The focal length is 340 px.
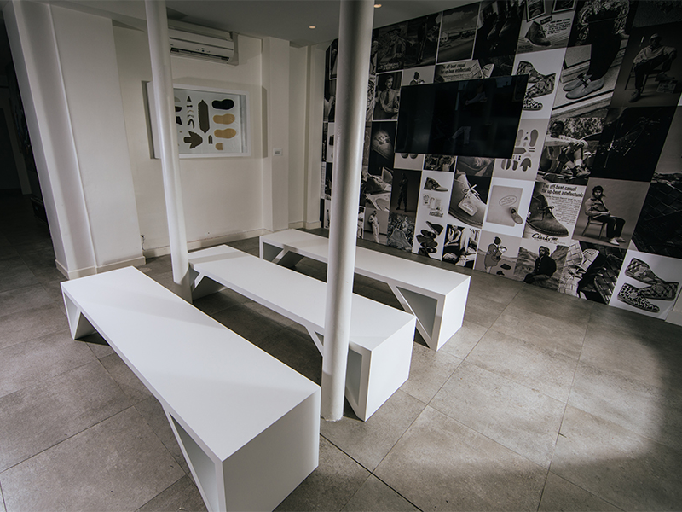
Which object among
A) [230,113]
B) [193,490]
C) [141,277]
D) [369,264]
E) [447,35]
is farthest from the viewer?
[230,113]

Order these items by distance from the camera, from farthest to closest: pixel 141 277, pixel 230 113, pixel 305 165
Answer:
pixel 305 165 > pixel 230 113 > pixel 141 277

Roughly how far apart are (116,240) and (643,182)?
17.9 feet

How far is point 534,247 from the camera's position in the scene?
12.6 feet

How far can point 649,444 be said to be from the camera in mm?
1849

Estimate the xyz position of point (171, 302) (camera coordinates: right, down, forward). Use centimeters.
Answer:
(-115, 32, 231)

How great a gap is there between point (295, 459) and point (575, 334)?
2707 millimetres

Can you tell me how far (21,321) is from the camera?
2835 millimetres

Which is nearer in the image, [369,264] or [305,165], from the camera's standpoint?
[369,264]

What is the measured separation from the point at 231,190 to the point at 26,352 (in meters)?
3.11

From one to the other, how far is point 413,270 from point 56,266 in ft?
13.2

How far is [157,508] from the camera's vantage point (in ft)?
4.74

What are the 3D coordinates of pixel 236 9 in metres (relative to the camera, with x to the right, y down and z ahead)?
(-1.11, -2.63, 3.63)

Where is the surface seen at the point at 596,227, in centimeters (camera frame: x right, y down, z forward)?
(265, -29, 343)

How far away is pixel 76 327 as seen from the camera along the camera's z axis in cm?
254

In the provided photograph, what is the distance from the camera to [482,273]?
14.0 ft

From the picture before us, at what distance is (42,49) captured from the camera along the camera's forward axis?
10.1ft

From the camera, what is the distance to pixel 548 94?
3476mm

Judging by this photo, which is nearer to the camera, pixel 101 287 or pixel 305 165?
pixel 101 287

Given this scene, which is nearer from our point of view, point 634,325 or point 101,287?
point 101,287

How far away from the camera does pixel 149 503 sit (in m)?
1.46

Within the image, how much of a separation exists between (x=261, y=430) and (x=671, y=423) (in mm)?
2434

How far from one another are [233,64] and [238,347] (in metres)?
4.20
